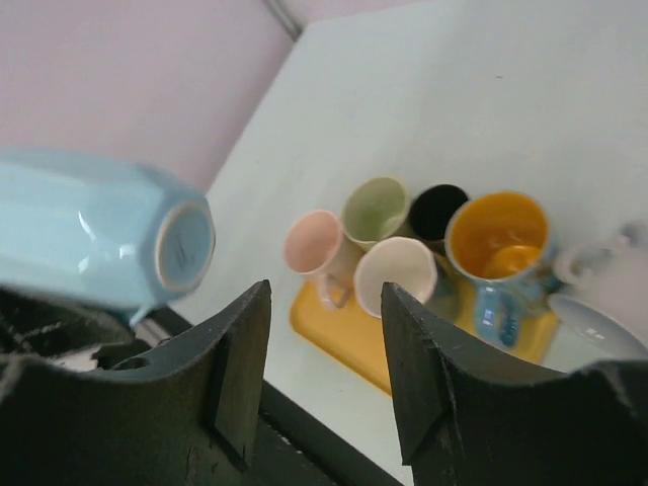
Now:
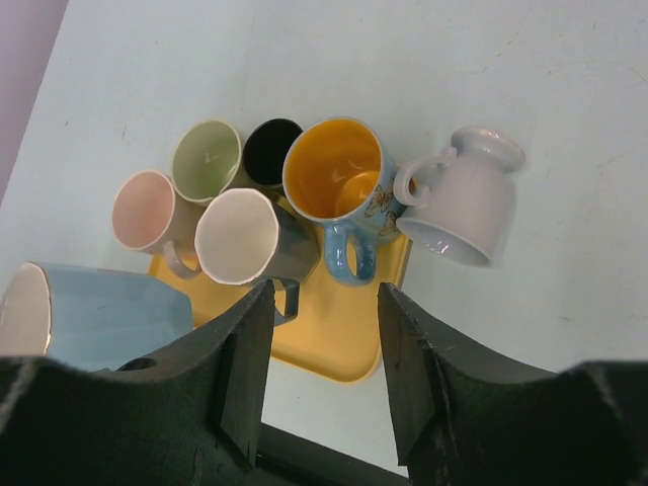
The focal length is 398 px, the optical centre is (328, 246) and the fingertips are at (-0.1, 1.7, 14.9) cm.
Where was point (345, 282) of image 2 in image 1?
[489, 342]
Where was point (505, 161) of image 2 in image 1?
out of view
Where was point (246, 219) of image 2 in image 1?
[405, 265]
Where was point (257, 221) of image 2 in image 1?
[415, 269]
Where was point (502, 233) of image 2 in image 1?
out of view
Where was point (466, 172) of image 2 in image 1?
[638, 263]
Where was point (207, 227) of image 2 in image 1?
[368, 265]
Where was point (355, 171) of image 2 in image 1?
[514, 242]
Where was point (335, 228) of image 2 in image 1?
[489, 289]
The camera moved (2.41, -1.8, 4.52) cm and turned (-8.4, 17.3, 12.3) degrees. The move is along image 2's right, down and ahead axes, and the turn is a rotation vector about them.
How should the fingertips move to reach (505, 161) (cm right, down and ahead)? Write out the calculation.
Match in image 1: out of view, so can't triangulate
Estimated depth ≈ 32.9 cm
Right of the camera ≈ 14.8 cm
Down from the camera ≈ -7.1 cm
From the fingertips = (right, down, depth) − fingertips = (14.8, -7.1, 32.9) − (-0.1, 1.7, 14.9) = (14.9, -8.8, 18.0) cm
Between the fingers? no
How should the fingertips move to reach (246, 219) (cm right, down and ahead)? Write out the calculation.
Match in image 1: (405, 265)
Lens distortion: small
Corrected for the turn = (405, 265) rotated by (8.4, -17.3, -12.3) degrees = (280, 203)
Disparity in x = 280 − 246 = 34 px
Pixels from centre = 280 − 328 = -48 px
Depth = (focal length × move right − pixels from centre × move ahead) / disparity = (398 × 2.41 − (-48) × 4.52) / 34 = (959.18 − (-216.96)) / 34 = 1176.14 / 34 = 34.6 cm
Right of the camera = (x − centre x) × depth / focal length = (246 − 328) × 34.6 / 398 = -7.1 cm
Down from the camera = (y − centre y) × depth / focal length = (219 − 246) × 34.6 / 398 = -2.3 cm
From the fingertips = (right, down, depth) − fingertips = (-7.1, -2.3, 34.6) − (-0.1, 1.7, 14.9) = (-7.0, -4.0, 19.7) cm
Between the fingers? no
